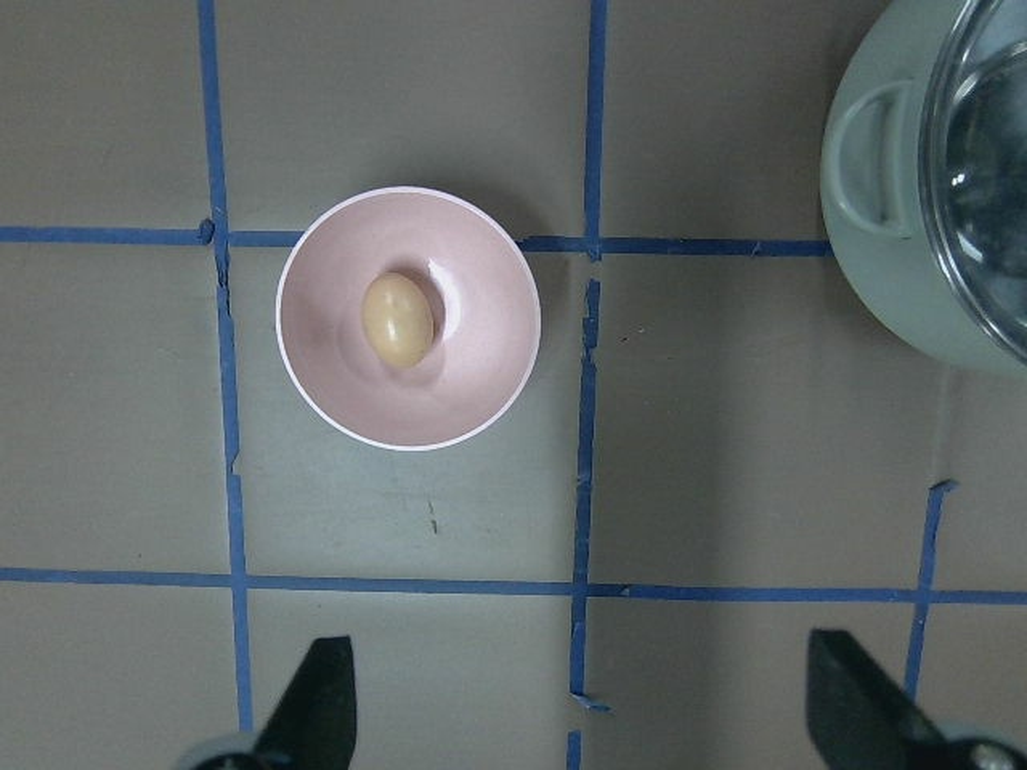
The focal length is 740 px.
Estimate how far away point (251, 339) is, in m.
0.488
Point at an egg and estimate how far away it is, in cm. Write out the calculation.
Position in the image: (397, 318)
Edge pixels: (373, 282), (422, 357)
Span in the image = √((422 − 373)² + (357 − 282)²) = 90 px
True span ≈ 5.4 cm
Depth = focal length × true span / span in the image = 740 × 5.4 / 90 = 44.4 cm
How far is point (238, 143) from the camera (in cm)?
46.3
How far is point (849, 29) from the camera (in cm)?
44.5
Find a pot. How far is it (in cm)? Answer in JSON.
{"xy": [891, 241], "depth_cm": 36.9}
